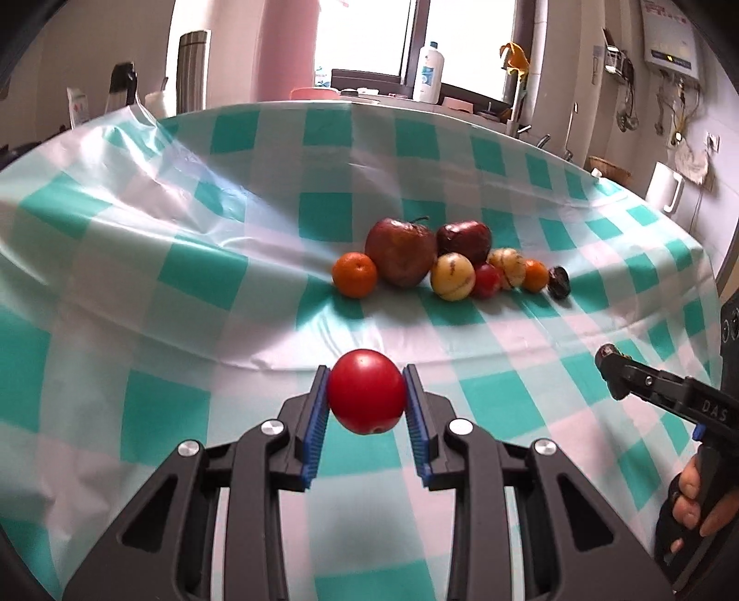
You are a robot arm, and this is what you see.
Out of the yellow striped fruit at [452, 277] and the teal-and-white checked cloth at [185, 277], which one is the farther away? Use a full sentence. Of the two, the yellow striped fruit at [452, 277] and the teal-and-white checked cloth at [185, 277], the farther is the yellow striped fruit.
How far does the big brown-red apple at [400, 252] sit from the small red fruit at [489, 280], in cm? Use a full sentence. A string stretched from the small red fruit at [489, 280] to the big brown-red apple at [400, 252] would measure 9.7 cm.
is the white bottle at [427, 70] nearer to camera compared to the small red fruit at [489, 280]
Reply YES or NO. NO.
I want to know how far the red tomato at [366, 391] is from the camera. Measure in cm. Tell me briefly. The depth of the red tomato at [366, 391] is 10.2 cm.
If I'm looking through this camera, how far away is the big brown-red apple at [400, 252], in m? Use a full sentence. Relative to the camera, the big brown-red apple at [400, 252] sits at a depth of 0.242 m.
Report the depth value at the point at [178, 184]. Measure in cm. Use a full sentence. The point at [178, 184] lies at roughly 19.2 cm from the camera.
